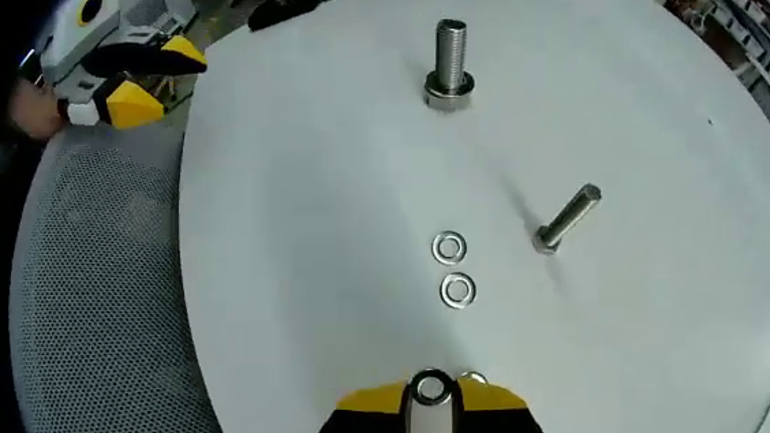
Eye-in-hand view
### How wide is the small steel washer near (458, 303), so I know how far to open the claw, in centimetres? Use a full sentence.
The width across the small steel washer near (458, 303) works out to 1.9 centimetres.

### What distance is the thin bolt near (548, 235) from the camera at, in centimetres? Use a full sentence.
The camera is separated from the thin bolt near (548, 235) by 15.3 centimetres.

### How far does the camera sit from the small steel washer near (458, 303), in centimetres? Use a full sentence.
Looking through the camera, the small steel washer near (458, 303) is about 15.5 centimetres away.

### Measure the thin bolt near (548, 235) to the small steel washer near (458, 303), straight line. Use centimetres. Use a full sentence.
Taking depth into account, the thin bolt near (548, 235) and the small steel washer near (458, 303) are 6.4 centimetres apart.

